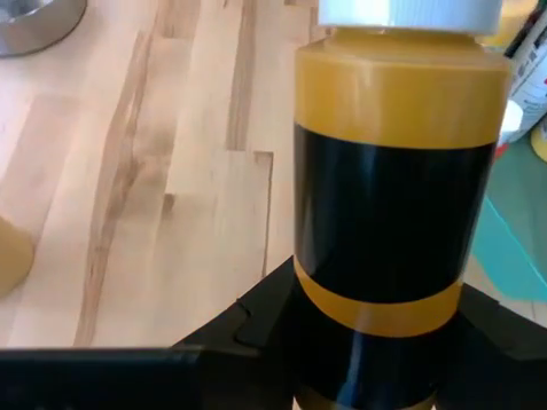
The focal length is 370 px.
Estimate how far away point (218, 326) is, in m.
0.07
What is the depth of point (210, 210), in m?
0.30
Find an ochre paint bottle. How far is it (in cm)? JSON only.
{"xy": [393, 170], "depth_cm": 5.4}
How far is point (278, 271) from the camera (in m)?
0.09
